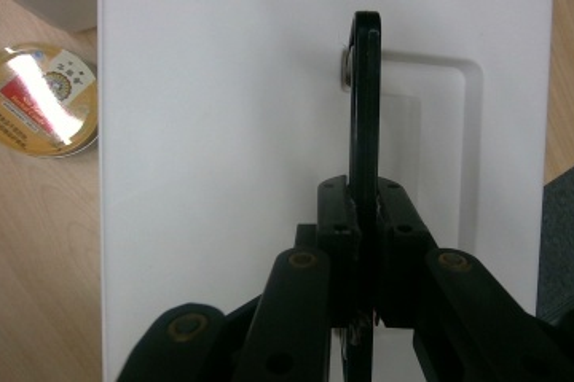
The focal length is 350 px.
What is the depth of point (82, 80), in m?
0.216
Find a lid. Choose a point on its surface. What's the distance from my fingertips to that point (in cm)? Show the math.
Where the fingertips would meet: pixel (350, 210), depth ≈ 11.2 cm
Lid: pixel (40, 81), depth ≈ 21.2 cm
Forward = object depth − fingertip depth = 21.2 − 11.2 = 10.0 cm
Right of the fingertips ≈ -18.3 cm
Down from the fingertips ≈ -7.3 cm
Total distance = √(forward² + right² + down²) = √(10.0² + (-18.3)² + (-7.3)²) = 22.1 cm
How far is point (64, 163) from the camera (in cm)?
23.7
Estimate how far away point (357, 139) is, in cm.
9.0
